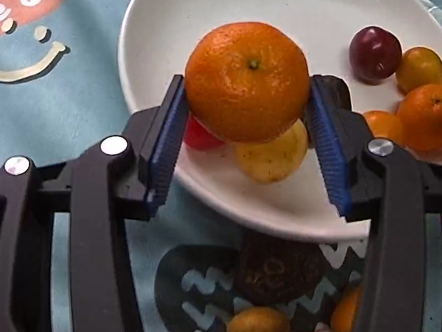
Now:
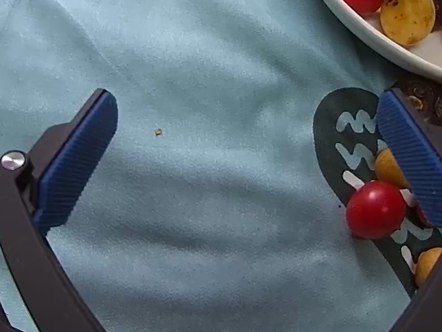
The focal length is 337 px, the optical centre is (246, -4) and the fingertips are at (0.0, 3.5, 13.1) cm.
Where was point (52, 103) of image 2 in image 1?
out of view
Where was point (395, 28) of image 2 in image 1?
[246, 167]
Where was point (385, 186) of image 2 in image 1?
out of view
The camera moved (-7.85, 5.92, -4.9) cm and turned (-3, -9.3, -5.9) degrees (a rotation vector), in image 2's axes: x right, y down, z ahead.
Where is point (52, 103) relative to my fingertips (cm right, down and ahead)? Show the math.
Match in image 1: out of view, so can't triangulate
Depth by eye ≈ 15.8 cm
Right of the camera ≈ -10.8 cm
Down from the camera ≈ 6.0 cm
From the fingertips = (right, down, depth) - fingertips = (-10.8, 6.0, 15.8) - (0.0, 3.5, 13.1) = (-10.8, 2.5, 2.7) cm
Between the fingers? no
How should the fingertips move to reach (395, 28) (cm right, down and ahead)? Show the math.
Match in image 1: (246, 167)
Lens distortion: too large to triangulate
Depth by eye ≈ 20.4 cm
Right of the camera ≈ 9.8 cm
Down from the camera ≈ 2.1 cm
From the fingertips = (right, down, depth) - fingertips = (9.8, 2.1, 20.4) - (0.0, 3.5, 13.1) = (9.8, -1.4, 7.3) cm
Between the fingers? no
